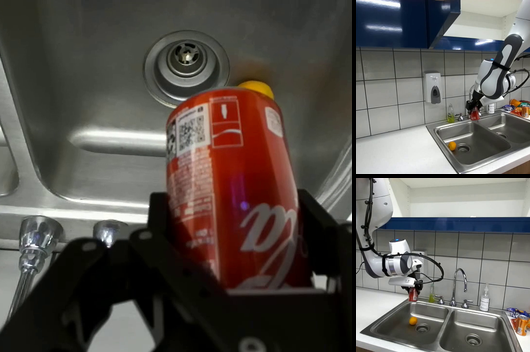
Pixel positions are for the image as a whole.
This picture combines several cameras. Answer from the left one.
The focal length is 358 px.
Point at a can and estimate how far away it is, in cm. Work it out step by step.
Pixel: (232, 161)
Endpoints: (168, 202), (294, 181)
Size in pixels = sqrt((294 - 168)^2 + (202 - 181)^2) = 128 px
Actual size: about 5.1 cm
Depth = focal length * actual size / size in pixels = 358 * 5.1 / 128 = 14.3 cm
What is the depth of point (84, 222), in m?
0.474
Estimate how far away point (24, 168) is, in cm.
43.2
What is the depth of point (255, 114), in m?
0.149
